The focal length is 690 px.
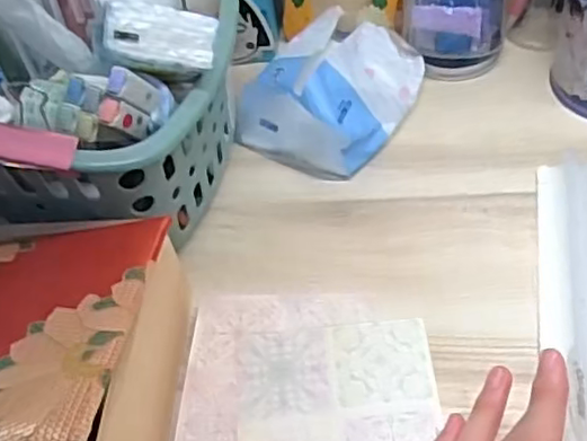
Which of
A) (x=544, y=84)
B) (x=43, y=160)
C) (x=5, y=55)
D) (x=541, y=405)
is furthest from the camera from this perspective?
(x=544, y=84)

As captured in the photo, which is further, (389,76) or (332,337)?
(389,76)

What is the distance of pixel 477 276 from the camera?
388mm

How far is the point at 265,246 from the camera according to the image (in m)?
0.423

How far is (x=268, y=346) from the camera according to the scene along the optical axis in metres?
0.365

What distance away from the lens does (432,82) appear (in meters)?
0.495

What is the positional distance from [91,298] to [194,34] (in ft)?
0.456

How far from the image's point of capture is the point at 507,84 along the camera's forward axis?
0.481 metres

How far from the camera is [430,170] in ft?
1.460

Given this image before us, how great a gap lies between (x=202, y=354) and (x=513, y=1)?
0.338m

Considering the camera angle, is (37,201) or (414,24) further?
(414,24)

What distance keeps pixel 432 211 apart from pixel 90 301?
212 millimetres

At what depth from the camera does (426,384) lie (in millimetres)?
341

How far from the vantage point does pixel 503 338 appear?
360 millimetres

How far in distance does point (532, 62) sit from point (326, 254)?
0.221m

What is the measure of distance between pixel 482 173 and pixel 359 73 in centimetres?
10.3

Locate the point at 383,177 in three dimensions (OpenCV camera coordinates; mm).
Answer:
(59, -27, 444)

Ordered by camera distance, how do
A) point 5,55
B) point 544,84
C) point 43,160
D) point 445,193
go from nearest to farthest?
point 43,160 < point 5,55 < point 445,193 < point 544,84

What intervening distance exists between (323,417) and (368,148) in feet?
0.603

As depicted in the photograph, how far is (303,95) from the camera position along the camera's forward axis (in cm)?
43.3

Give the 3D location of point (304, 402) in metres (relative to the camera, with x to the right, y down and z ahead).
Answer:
(0.006, 0.090, 0.343)

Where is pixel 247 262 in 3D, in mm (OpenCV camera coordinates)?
(-27, 25, 416)

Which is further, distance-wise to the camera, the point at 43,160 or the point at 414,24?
the point at 414,24
